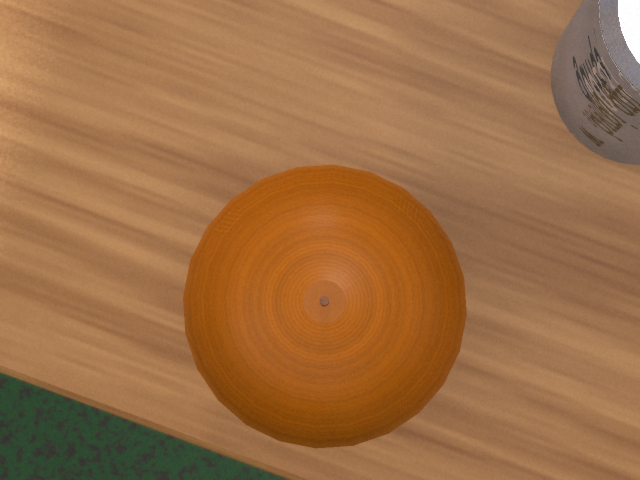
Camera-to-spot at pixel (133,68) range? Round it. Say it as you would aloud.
sixty-nine centimetres
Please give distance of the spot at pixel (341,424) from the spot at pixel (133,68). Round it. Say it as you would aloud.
fourteen centimetres
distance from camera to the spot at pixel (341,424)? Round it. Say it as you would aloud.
sixty-two centimetres
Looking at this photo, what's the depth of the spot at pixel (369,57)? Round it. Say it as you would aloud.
sixty-nine centimetres
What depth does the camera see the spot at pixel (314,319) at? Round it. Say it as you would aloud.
sixty-one centimetres
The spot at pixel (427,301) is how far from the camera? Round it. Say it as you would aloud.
sixty-two centimetres
